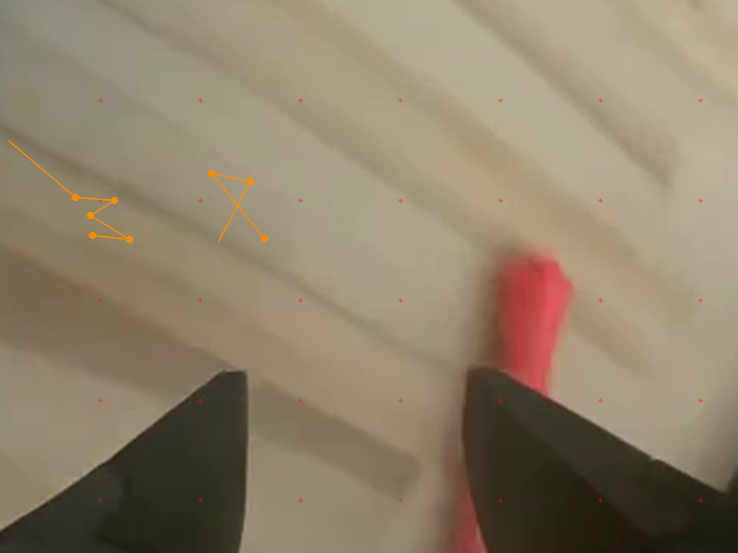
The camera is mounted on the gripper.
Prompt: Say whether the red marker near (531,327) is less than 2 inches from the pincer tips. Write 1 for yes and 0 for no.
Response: 0

